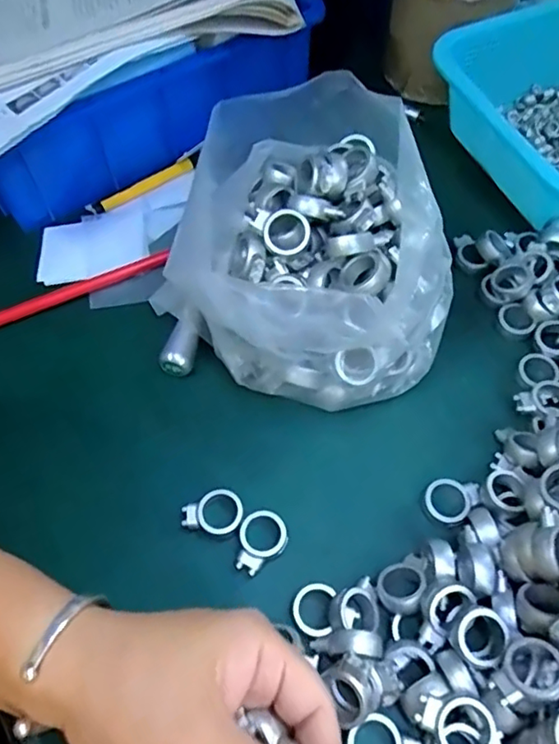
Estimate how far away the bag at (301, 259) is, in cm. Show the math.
Edge pixels: (329, 72), (329, 410)
True size ~ 20.5 cm
Size in pixels = 410 - 72 = 338 px
Focal length ~ 580 px
Depth = focal length * true size / size in pixels = 580 * 20.5 / 338 = 35.2 cm
